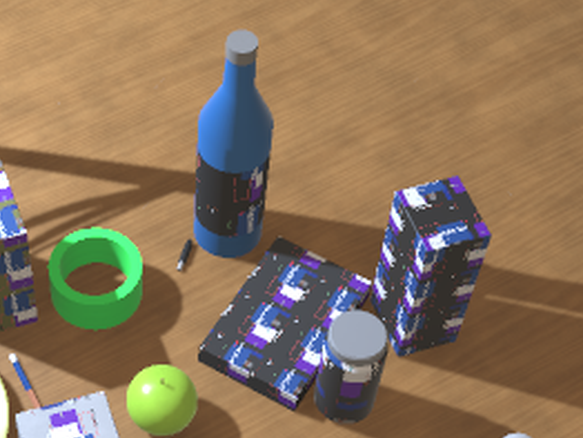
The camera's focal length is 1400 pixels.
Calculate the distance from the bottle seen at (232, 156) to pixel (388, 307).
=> 0.23 m
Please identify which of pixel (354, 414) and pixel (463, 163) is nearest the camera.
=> pixel (354, 414)
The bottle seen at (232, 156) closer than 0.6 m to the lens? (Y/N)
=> N
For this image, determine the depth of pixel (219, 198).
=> 1.46 m
